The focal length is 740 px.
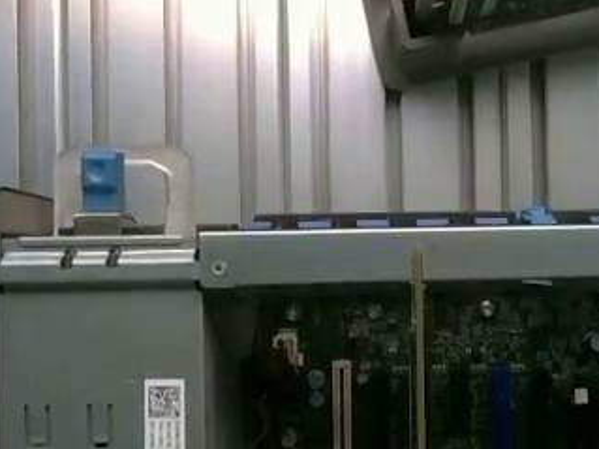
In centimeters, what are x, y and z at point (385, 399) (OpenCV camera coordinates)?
(4.4, 8.9, 37.2)

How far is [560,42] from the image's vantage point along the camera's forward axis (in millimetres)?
392

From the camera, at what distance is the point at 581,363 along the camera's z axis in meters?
0.370

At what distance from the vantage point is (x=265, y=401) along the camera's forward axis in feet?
1.110

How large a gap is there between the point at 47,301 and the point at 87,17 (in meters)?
0.224

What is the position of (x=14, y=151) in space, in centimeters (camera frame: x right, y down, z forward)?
(-15.2, -3.9, 41.3)

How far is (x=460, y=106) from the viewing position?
400mm

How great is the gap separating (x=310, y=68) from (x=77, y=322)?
0.707ft

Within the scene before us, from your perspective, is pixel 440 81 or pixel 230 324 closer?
pixel 230 324

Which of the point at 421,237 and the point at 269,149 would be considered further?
the point at 269,149

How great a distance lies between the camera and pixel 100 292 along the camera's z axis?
9.46 inches

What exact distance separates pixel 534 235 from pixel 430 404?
17.2cm

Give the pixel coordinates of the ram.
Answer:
(419,367)

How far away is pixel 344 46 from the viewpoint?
15.95 inches

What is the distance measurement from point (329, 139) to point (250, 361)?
0.452 feet

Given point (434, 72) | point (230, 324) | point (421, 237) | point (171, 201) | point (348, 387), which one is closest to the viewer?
point (421, 237)

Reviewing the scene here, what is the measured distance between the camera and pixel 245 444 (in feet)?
1.070

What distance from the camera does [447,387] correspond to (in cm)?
37.4
